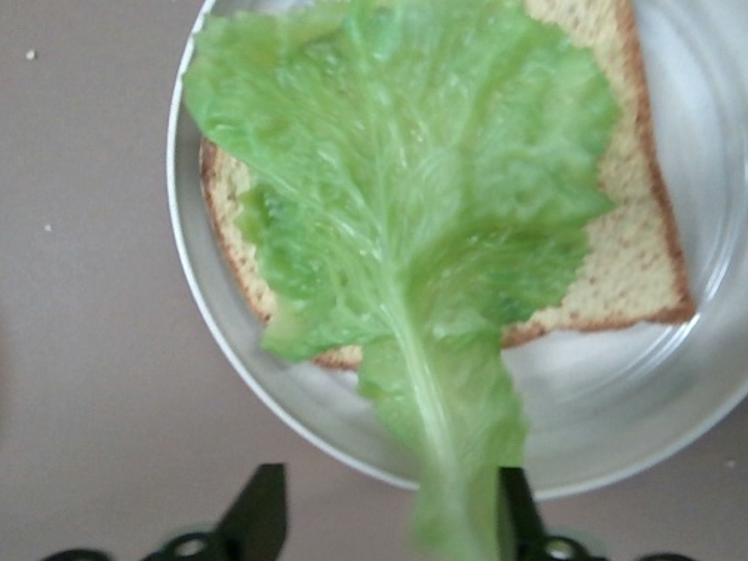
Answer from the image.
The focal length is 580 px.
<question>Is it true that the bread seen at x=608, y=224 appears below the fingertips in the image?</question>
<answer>No.</answer>
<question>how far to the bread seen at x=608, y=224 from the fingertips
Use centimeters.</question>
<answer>I estimate 10.1 cm.</answer>
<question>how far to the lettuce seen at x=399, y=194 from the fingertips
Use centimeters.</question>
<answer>I estimate 8.5 cm.</answer>
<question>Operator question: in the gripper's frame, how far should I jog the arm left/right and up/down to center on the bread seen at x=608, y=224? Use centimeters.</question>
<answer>It's 6.3 cm right and 7.7 cm up in the gripper's frame.</answer>
